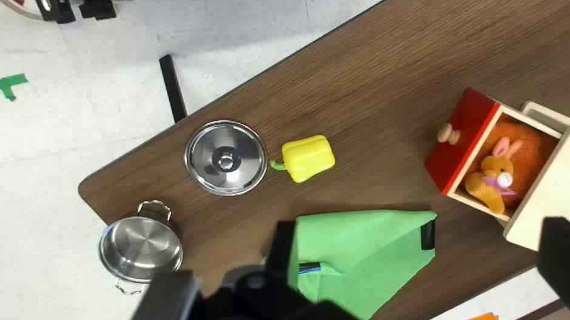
**Question:** Suppose the image is mirrored across its vertical midline. Is the plush toy then right or left of centre?
**Answer:** left

**Question:** After mirroring the image horizontally, which of the two has the larger x coordinate, the yellow pepper at (308, 158) or the plush toy?
**Answer:** the yellow pepper

**Question:** If you stood behind the camera looking the way it points, which hand would be on the side of the metal pot at (141, 249): right or left?
**Answer:** left

